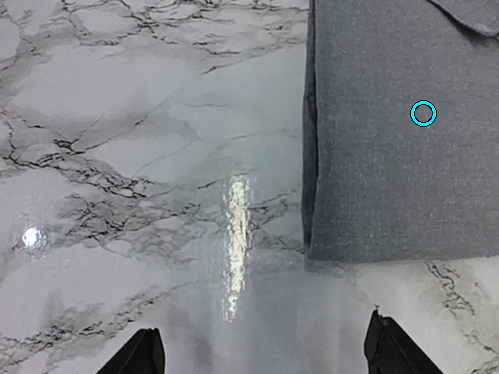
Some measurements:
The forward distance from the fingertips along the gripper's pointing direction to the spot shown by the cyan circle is 3.5 inches.
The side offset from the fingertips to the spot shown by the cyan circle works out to 3.2 inches to the right.
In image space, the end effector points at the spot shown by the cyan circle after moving up.
